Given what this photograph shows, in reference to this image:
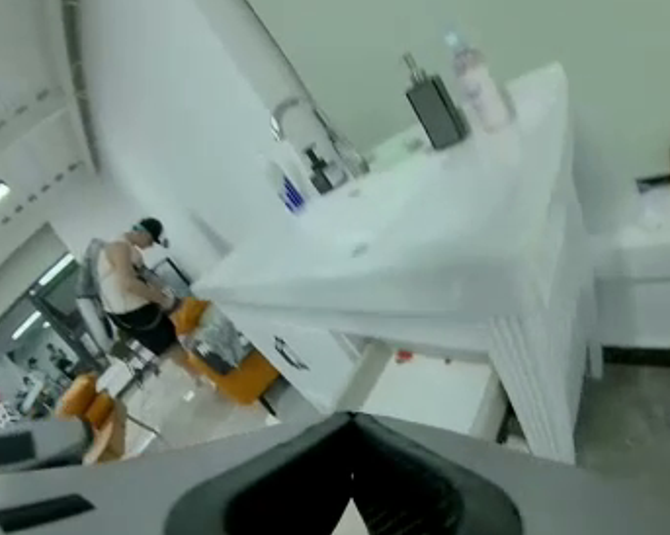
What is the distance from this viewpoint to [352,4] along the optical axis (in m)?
0.672

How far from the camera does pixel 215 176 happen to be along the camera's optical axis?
1.472 meters

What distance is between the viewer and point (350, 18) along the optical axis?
707 mm

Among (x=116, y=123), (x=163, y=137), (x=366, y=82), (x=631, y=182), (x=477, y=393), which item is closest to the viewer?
(x=477, y=393)

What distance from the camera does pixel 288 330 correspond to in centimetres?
65.0

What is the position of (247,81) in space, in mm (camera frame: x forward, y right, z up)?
(872, -299, 614)

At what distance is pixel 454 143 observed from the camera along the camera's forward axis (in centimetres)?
50.9

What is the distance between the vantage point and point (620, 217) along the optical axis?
19.18 inches

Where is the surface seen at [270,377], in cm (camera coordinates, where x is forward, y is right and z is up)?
(144.4, -33.2, -55.8)

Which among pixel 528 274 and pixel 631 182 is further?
pixel 631 182

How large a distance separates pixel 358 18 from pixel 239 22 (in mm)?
448

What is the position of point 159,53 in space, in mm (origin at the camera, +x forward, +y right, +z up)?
(1062, -803, 948)

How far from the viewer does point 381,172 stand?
2.155 ft

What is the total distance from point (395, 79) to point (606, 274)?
2.535ft

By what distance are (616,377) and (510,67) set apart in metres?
0.949

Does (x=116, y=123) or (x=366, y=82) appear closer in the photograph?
(x=366, y=82)

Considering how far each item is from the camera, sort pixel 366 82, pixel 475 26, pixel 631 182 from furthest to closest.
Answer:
pixel 366 82 → pixel 475 26 → pixel 631 182

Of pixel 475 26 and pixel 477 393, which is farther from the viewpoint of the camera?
pixel 475 26

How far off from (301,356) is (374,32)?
35.95 inches

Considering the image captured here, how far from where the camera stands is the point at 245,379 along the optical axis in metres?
1.371

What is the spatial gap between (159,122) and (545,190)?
6.346ft

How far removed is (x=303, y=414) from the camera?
1.346 metres

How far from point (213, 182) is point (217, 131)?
41.0 centimetres
